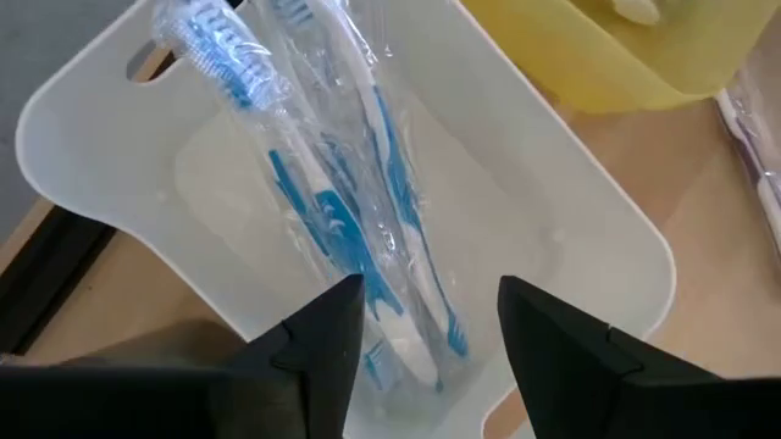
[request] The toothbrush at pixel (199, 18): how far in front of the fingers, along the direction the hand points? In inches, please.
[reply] About 1.1 in.
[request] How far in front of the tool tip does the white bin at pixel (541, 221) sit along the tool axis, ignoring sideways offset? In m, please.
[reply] About 0.105 m.
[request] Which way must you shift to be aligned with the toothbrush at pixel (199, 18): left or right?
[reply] Left.
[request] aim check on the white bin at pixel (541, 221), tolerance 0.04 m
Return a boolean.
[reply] False
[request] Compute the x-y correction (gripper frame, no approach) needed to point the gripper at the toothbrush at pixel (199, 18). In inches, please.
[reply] 2.6 in left, 2.8 in up.
